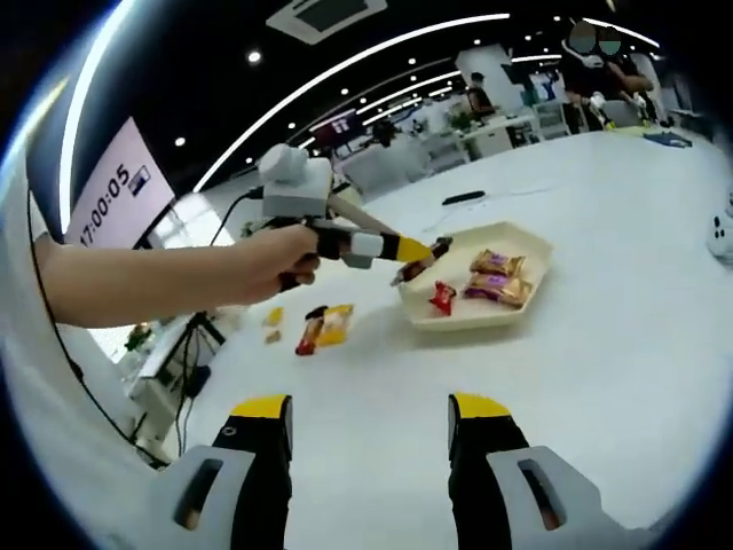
**Check which of point (378, 151) and point (491, 154) is farther from the camera.**
point (491, 154)

**the camera and point (285, 220) more than 10 inches apart?**
no

**I need the actual distance from point (395, 384) to point (307, 248), not the on-screen one. Answer in inches. Digits only.**
6.3

**Can you tell how far point (307, 248) is from the camera? Answer in inches. Digits only.**
8.3

**Which sits closer to the camera, point (284, 152) or point (270, 405), in this frame?**
point (270, 405)

**How much distance lies between point (284, 152) and point (491, 154), point to point? Answer in inches. Digits only.**
109.5

**dist point (270, 405) to point (285, 220)? Answer in inches. Digits only.**
6.8

